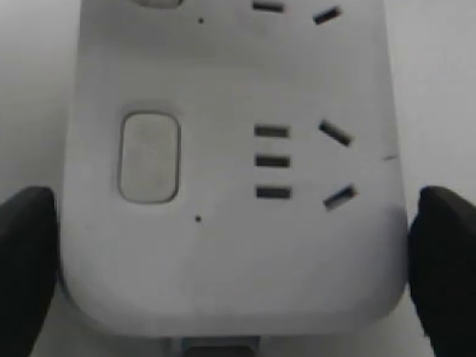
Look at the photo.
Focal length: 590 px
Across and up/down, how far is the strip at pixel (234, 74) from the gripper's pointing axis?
0.001 m left; 0.032 m up
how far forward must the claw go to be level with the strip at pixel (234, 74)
0.018 m
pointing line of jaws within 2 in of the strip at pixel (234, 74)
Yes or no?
yes
